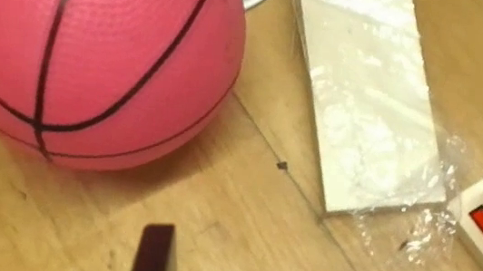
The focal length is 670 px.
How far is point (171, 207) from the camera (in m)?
0.31
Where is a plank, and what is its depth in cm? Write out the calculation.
Pixel: (359, 36)
Edge pixels: (304, 24), (414, 8)
Size in pixels = √((414 − 304)² + (24 − 8)²) = 111 px
Real size ≈ 5.3 cm
Depth = focal length × real size ÷ size in pixels = 670 × 5.3 ÷ 111 = 32.0 cm
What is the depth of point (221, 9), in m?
0.25
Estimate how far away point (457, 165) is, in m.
0.29
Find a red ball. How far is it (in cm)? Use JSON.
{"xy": [91, 22], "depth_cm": 21.9}
